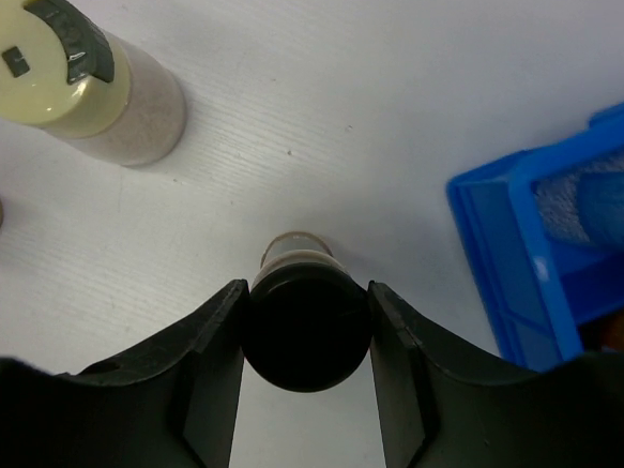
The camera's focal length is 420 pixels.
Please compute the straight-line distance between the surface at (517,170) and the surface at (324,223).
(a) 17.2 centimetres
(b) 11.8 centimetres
b

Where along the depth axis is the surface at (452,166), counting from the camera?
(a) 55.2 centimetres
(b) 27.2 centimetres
b

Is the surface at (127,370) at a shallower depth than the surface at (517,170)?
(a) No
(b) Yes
b

